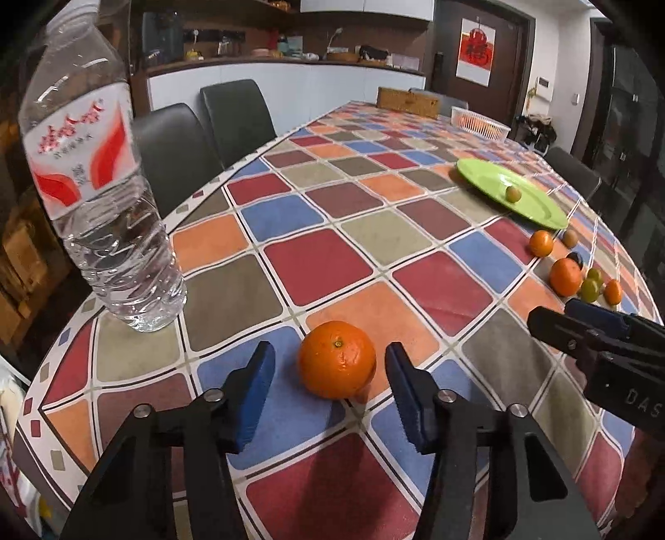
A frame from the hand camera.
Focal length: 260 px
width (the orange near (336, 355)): 36 millimetres
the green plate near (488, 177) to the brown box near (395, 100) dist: 678 millimetres
